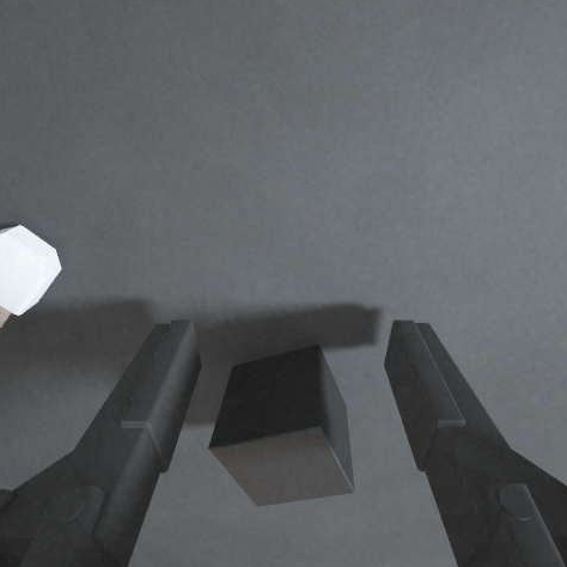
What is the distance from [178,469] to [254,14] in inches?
6.77

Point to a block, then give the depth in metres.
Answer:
[285,430], 0.084 metres

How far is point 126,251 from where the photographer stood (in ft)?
0.320

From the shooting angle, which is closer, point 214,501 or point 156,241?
point 156,241

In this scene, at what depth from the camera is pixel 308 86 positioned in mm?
73

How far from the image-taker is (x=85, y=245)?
0.098 metres

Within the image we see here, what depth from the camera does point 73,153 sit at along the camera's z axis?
0.278ft

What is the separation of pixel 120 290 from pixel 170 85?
0.199ft

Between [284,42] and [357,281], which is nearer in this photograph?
[284,42]

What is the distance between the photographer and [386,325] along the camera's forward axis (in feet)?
0.338

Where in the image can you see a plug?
[8,274]

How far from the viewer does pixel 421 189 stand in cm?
8.2

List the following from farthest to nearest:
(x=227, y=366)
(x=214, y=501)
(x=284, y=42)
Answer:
1. (x=214, y=501)
2. (x=227, y=366)
3. (x=284, y=42)

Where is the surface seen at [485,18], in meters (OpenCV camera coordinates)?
(0.040, -0.052, 0.065)

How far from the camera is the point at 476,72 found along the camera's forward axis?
69 millimetres

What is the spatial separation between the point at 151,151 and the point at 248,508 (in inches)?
6.85

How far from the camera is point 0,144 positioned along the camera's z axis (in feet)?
0.280

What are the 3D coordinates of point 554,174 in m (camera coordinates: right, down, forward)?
(0.065, -0.026, 0.077)
